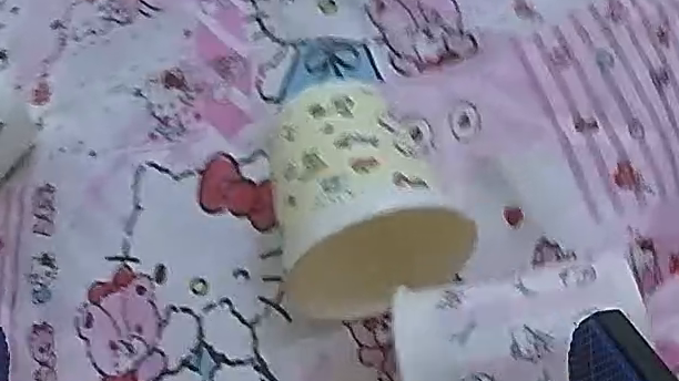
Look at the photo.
To grasp the yellow-print cup, the gripper must open about 5.6 cm.
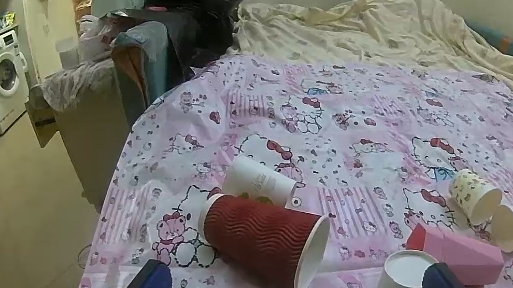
To grasp the red ribbed cup located at (x=276, y=242), the gripper must open about 7.0 cm.
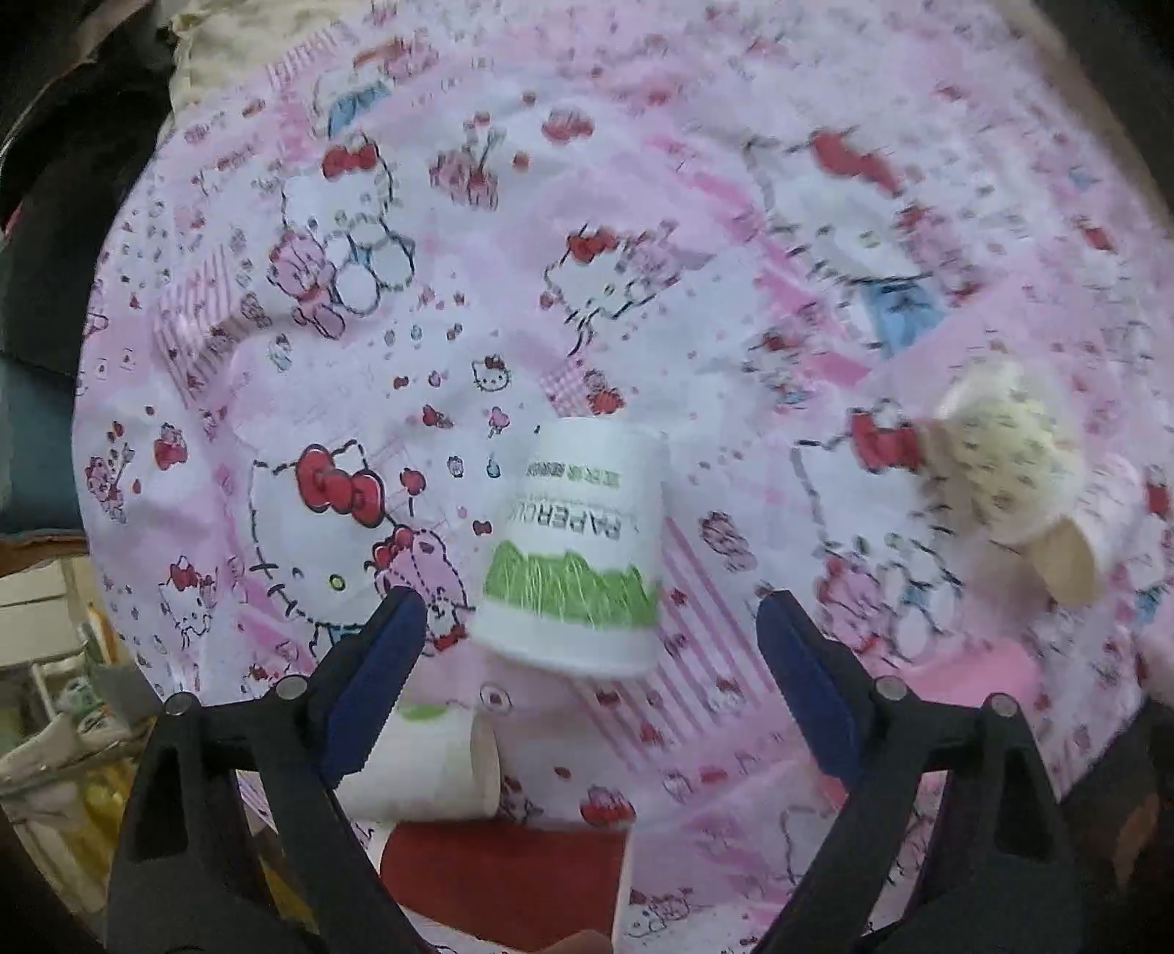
To grasp the white paper cup located at (x=572, y=581), the gripper must open about 5.6 cm.
